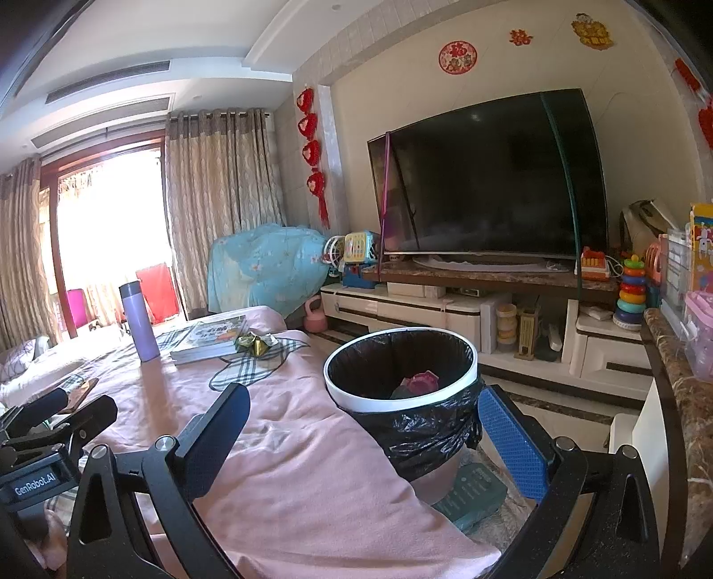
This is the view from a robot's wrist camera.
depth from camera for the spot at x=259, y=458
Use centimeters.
22.2 centimeters.
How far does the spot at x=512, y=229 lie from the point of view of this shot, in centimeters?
100.1 centimeters.
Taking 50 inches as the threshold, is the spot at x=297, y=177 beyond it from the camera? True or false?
True.
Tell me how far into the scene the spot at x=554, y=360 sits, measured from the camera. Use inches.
33.9 inches.
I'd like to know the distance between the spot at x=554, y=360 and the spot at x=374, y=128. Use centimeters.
164.1 centimeters.
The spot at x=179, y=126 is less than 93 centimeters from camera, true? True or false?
False.
